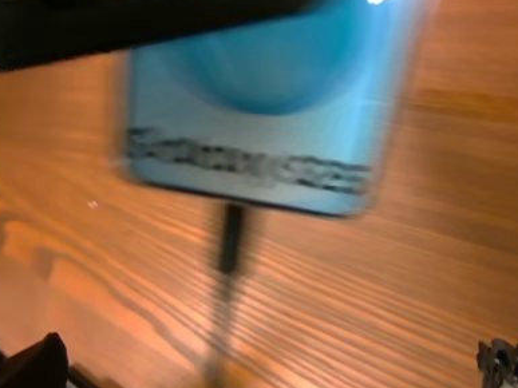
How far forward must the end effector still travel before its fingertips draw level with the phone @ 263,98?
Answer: approx. 3.8 centimeters
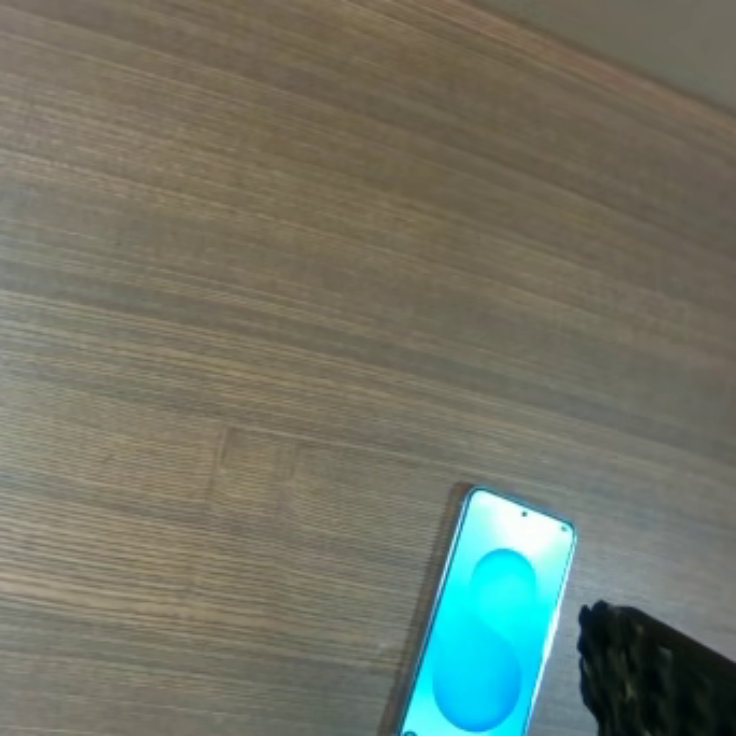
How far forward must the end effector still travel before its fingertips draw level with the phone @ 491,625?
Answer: approx. 20.2 centimeters
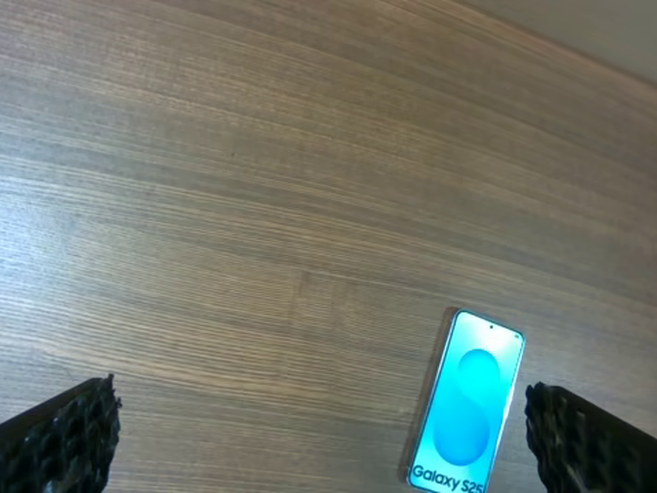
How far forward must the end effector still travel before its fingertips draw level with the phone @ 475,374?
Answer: approx. 21.4 centimeters
